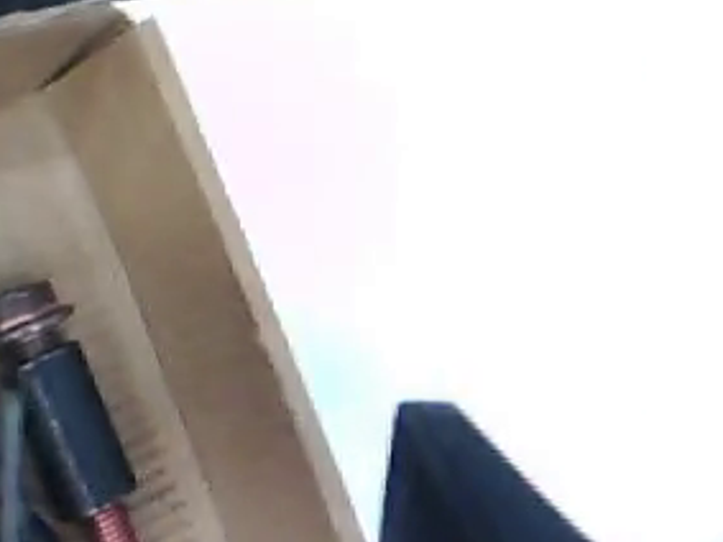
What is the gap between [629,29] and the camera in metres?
0.394

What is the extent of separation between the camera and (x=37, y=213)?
26.5 centimetres

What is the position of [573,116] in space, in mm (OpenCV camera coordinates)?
(61, -45, 373)

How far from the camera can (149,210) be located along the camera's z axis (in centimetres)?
26.2

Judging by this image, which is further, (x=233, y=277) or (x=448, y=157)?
(x=448, y=157)

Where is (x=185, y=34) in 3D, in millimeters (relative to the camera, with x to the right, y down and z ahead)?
(-42, -57, 300)

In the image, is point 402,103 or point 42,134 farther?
point 402,103

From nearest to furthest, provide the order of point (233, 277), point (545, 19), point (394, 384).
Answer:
point (233, 277) < point (394, 384) < point (545, 19)

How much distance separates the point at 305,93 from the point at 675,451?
0.147 metres

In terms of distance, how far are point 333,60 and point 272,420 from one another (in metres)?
0.112

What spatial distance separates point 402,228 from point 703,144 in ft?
0.401

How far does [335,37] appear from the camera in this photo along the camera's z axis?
0.328m

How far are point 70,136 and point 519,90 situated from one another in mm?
144

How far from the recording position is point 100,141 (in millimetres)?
267

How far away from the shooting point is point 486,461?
0.347 feet

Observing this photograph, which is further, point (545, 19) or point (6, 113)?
point (545, 19)

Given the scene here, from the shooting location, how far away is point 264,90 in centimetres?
31.1

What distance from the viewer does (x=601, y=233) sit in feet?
1.217

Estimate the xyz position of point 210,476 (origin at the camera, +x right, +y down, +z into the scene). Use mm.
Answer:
(-32, 44, 274)

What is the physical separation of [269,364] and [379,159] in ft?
0.314

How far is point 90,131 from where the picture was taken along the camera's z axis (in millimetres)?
267

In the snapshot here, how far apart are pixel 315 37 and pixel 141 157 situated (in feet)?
0.270

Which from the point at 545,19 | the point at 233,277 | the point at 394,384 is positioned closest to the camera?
the point at 233,277
